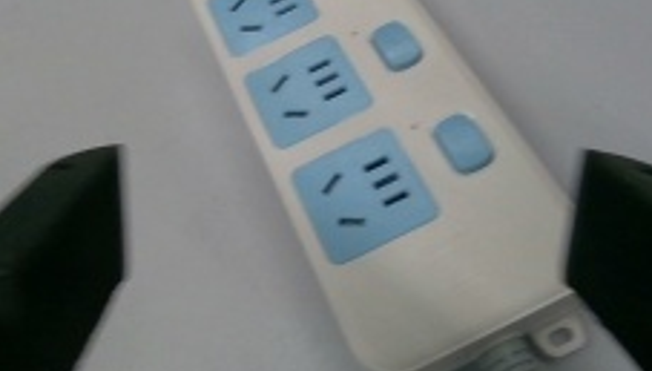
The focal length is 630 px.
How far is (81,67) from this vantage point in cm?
26.7

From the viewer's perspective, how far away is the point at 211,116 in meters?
0.242

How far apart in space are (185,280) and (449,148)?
100 millimetres

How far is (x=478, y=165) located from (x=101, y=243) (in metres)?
0.120

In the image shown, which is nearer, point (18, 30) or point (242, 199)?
point (242, 199)

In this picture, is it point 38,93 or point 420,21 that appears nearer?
point 420,21

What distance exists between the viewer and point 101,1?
0.282 metres

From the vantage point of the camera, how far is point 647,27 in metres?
0.222

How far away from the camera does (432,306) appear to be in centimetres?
16.7

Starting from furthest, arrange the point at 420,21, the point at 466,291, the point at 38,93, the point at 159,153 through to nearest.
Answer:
the point at 38,93, the point at 159,153, the point at 420,21, the point at 466,291

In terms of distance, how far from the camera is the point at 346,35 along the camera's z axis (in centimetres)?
21.0

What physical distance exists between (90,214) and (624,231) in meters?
0.073

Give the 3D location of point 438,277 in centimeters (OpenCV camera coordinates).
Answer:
(2.9, 2.4, 17.0)

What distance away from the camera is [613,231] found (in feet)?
0.299

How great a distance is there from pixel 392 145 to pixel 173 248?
0.087 m

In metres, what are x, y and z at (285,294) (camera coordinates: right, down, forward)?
(-0.013, 0.035, 0.206)

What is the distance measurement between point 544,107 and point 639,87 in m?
0.031

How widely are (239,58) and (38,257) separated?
0.154 meters

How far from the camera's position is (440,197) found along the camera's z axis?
0.588ft

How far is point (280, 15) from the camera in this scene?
21.9 cm

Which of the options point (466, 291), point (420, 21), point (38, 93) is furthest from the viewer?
point (38, 93)

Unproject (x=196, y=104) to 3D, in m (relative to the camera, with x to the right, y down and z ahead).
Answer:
(-0.052, -0.032, 0.245)

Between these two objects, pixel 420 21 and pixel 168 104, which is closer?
pixel 420 21
